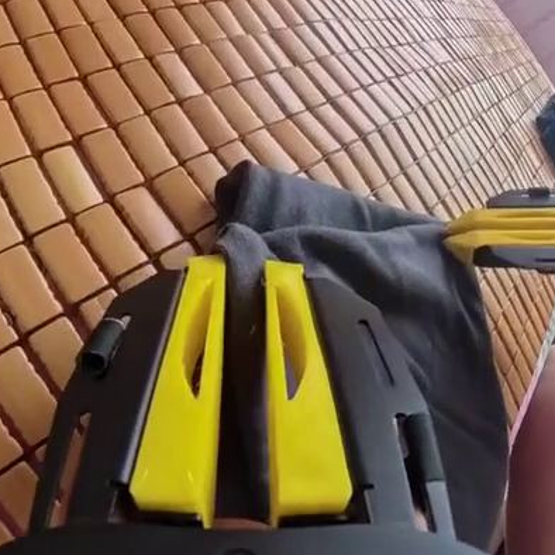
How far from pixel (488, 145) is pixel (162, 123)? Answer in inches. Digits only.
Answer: 16.7
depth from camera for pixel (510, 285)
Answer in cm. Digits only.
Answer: 38.0
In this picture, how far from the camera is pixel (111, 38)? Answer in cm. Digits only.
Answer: 21.6
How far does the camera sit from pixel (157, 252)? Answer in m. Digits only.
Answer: 0.193
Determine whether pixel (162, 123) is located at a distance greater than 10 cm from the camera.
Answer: Yes
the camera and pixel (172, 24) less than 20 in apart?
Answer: Yes
